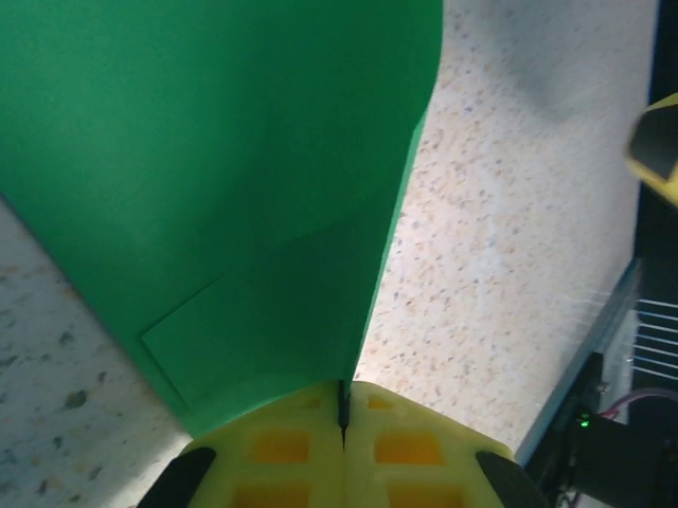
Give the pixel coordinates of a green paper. x=212, y=159
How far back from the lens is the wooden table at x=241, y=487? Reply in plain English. No wooden table in view, so I can't say.
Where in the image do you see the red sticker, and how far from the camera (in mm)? I don't see a red sticker.
